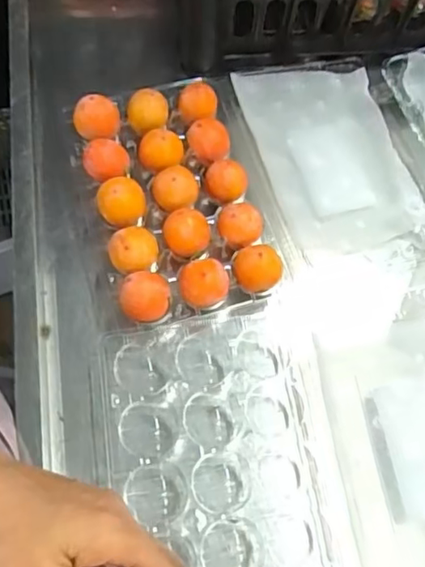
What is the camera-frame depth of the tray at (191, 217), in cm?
51.1
